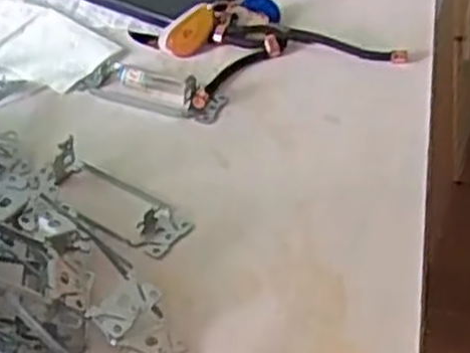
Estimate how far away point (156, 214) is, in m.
0.446
